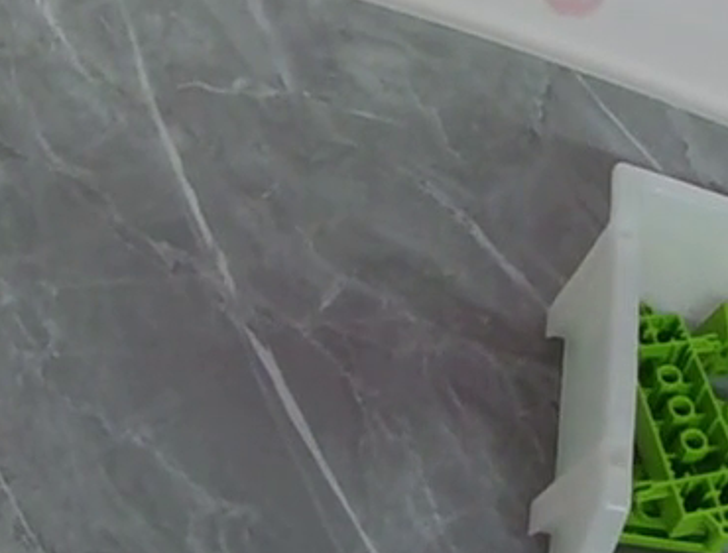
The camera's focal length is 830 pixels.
For this image, is the camera closer to the spot at (303, 390) or not, when compared with the spot at (475, 0)? Yes
Check: the spot at (294, 130) nearer than 60 centimetres to camera? Yes
distance from camera to the spot at (207, 81)? Roughly is fine. Write numbers in words. Forty centimetres
Camera-to-spot at (337, 406) range? Roughly is fine. Write numbers in words. Thirty-three centimetres
Let me know whether the spot at (69, 223) is farther from the camera than 50 centimetres. No
